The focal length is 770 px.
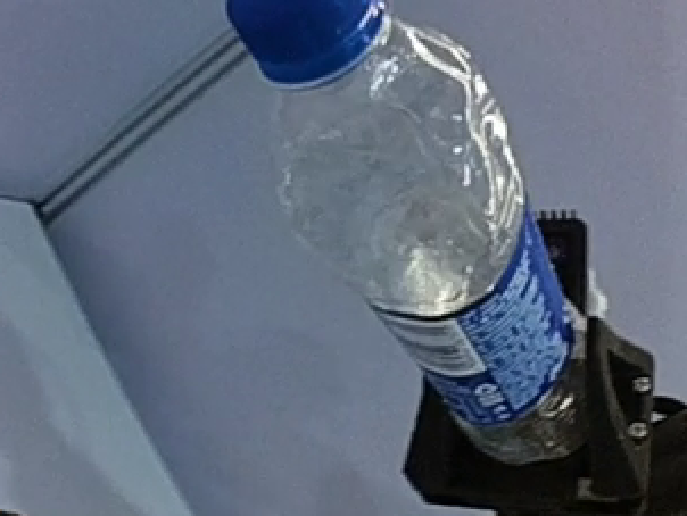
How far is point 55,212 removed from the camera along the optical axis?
93.6 cm

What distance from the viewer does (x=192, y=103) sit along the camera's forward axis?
89.1 cm

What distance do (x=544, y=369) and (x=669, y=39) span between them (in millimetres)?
617

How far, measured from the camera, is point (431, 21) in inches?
31.83

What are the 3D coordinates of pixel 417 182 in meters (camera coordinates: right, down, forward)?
(0.017, -0.017, 0.172)

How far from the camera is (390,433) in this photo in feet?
2.61

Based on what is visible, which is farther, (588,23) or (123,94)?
(123,94)

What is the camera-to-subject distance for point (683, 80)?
723mm

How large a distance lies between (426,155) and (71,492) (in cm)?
61.3

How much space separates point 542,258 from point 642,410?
128 mm

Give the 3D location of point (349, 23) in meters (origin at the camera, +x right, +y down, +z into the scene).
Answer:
(0.001, -0.046, 0.147)

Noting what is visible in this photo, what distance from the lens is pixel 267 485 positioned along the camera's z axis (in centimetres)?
83.3

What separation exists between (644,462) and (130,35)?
0.65 meters

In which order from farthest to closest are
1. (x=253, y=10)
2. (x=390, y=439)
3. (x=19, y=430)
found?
(x=390, y=439), (x=19, y=430), (x=253, y=10)

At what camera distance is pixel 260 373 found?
0.84 m

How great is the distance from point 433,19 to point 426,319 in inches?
26.38

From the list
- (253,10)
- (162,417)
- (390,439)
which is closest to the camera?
(253,10)

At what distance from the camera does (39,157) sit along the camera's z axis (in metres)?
0.84

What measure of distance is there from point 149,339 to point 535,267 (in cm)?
73.9

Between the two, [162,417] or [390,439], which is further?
[162,417]

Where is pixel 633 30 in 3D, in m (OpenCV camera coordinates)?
(0.303, -0.232, 0.742)

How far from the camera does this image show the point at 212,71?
86.8 centimetres

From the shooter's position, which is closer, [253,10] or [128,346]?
[253,10]
